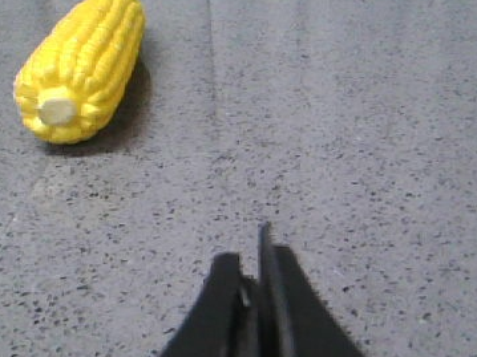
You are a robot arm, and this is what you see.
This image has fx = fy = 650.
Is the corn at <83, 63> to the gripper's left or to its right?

left

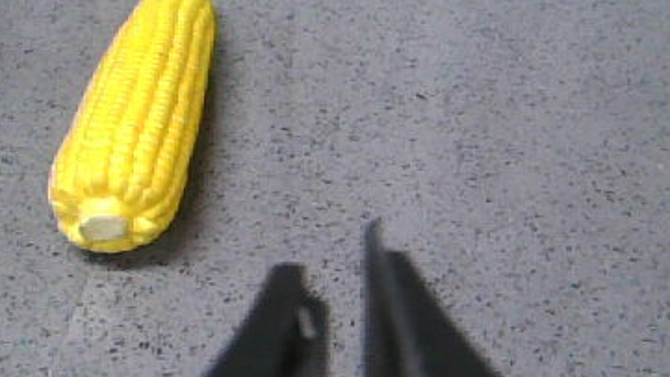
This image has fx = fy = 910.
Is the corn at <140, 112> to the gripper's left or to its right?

left

